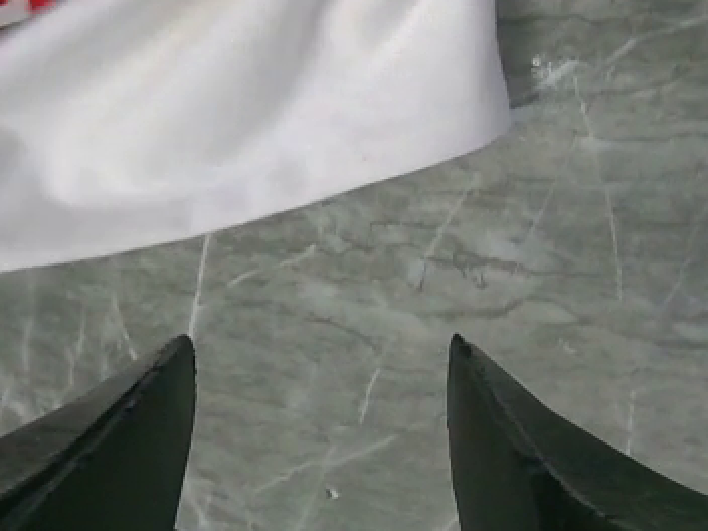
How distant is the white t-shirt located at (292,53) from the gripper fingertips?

94 mm

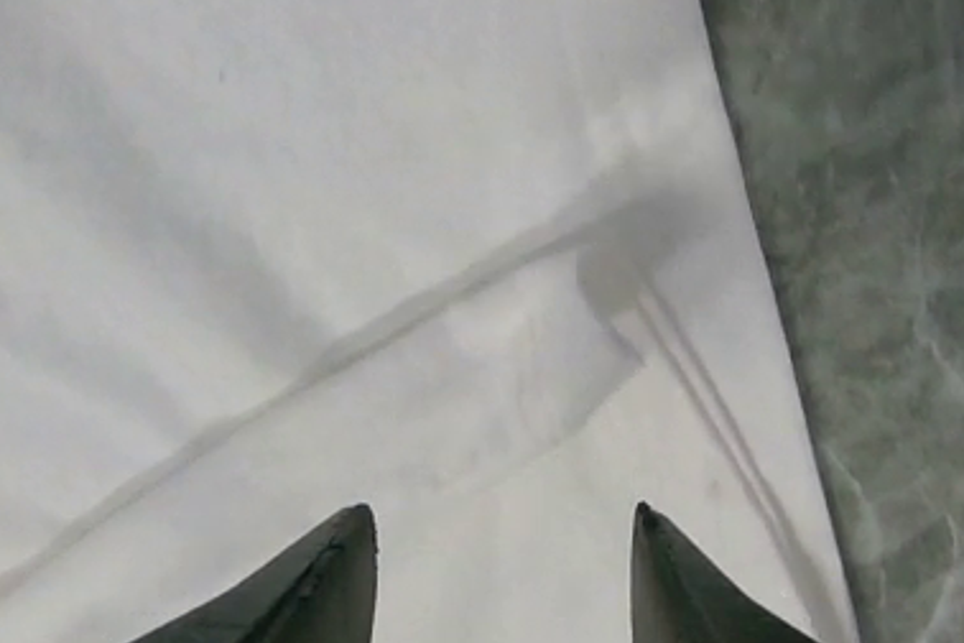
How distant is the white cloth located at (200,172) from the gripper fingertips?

114 mm

